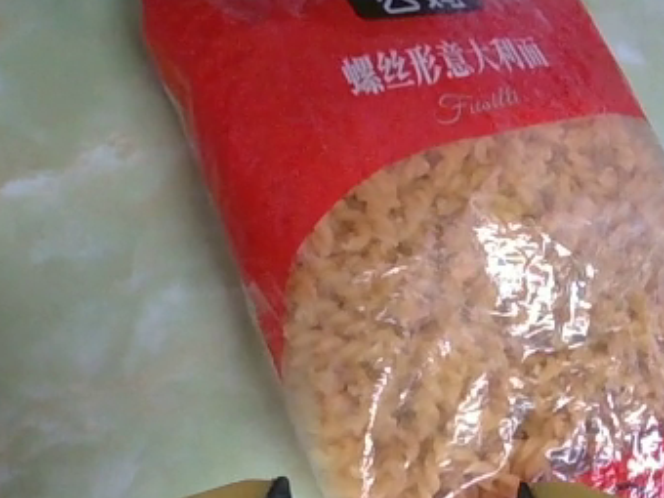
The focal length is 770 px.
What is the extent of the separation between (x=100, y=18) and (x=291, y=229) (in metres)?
0.109

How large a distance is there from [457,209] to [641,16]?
7.32 inches

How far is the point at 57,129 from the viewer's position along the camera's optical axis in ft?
0.790

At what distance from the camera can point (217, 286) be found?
0.237 m

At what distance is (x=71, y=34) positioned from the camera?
25.4cm

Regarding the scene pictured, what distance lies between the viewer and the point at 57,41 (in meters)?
0.251

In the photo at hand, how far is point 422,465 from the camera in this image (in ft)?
0.682

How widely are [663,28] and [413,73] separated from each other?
177 mm

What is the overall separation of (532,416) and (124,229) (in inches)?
5.21

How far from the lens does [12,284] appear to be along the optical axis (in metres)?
0.221

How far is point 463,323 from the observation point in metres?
0.218

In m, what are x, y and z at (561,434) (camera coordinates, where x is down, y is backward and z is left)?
(0.053, -0.217, -0.066)

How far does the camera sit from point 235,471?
219 mm

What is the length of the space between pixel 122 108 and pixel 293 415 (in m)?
0.112

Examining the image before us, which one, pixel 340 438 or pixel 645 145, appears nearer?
pixel 340 438

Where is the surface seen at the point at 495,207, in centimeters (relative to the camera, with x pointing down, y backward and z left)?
(-1.2, -22.5, -4.9)

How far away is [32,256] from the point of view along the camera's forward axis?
0.738 feet

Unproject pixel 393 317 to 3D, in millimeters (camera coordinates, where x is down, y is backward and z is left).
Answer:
(19, -212, -17)

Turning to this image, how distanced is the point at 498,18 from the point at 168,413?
0.164m
